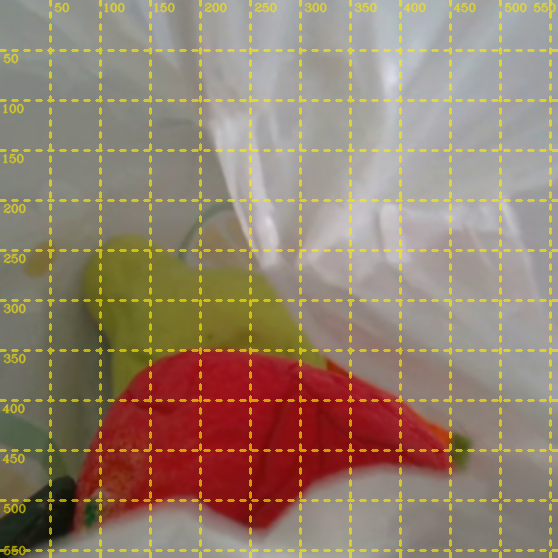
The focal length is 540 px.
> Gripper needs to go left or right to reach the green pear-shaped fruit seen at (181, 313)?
Left
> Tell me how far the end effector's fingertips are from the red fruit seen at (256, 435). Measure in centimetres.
Roughly 2.1 centimetres
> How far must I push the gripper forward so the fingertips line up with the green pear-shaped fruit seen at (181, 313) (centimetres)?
Roughly 6.2 centimetres
